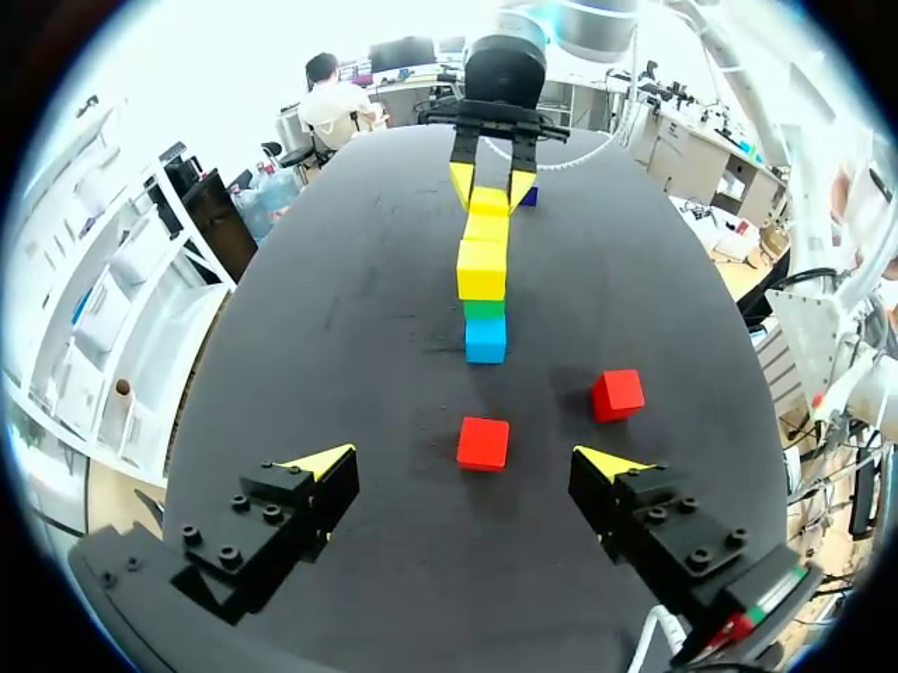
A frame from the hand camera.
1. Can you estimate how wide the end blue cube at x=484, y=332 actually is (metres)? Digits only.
0.029
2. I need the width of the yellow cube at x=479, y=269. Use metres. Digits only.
0.030
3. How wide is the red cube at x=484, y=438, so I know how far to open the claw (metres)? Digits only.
0.029
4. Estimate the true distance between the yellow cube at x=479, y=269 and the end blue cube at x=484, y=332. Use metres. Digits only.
0.058
